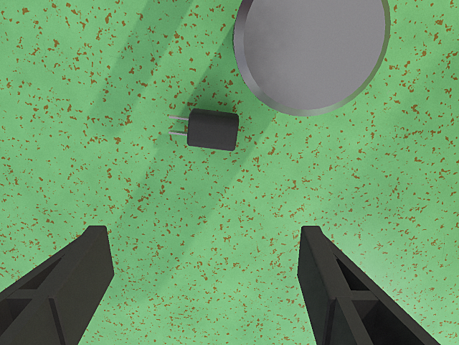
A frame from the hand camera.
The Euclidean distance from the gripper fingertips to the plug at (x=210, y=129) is 14.6 centimeters.
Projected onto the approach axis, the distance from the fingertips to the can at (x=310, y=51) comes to 5.0 centimeters.
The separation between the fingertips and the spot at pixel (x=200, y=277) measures 23.8 centimeters.
